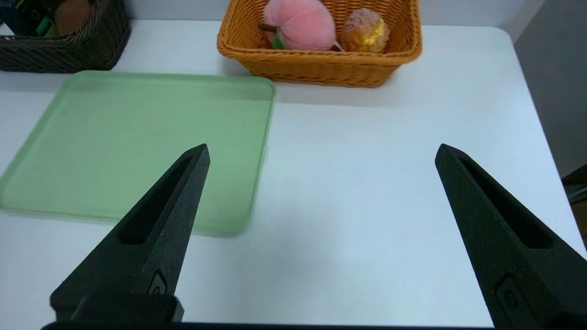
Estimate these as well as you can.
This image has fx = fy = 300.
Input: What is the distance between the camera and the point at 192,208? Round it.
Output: Approx. 0.10 metres
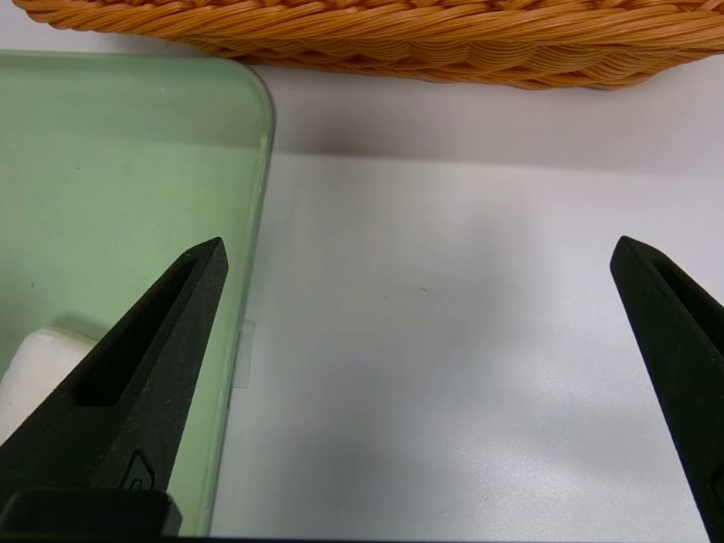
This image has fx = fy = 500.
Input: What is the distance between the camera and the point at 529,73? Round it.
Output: Approx. 0.22 metres
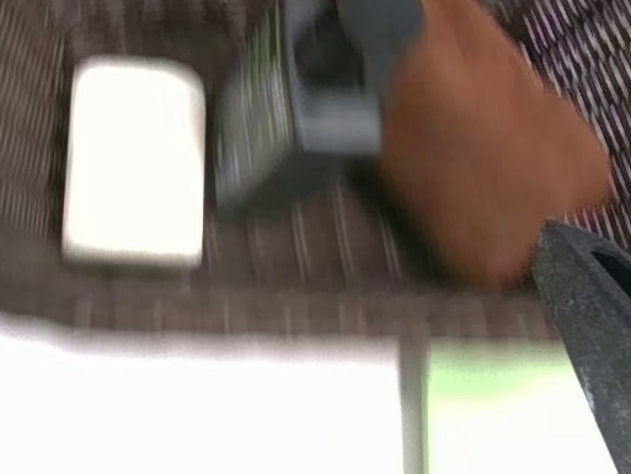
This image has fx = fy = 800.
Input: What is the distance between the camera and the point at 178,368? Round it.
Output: Approx. 0.36 metres
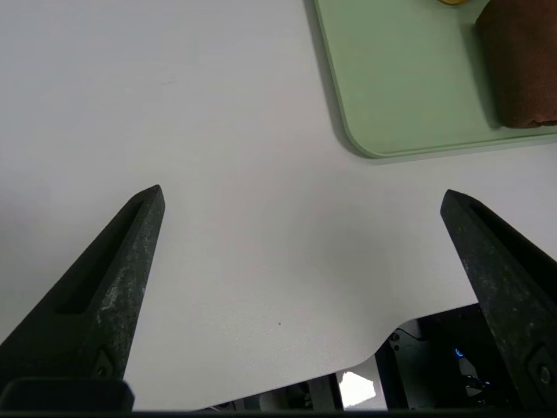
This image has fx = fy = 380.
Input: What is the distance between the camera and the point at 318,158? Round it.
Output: Approx. 0.33 metres
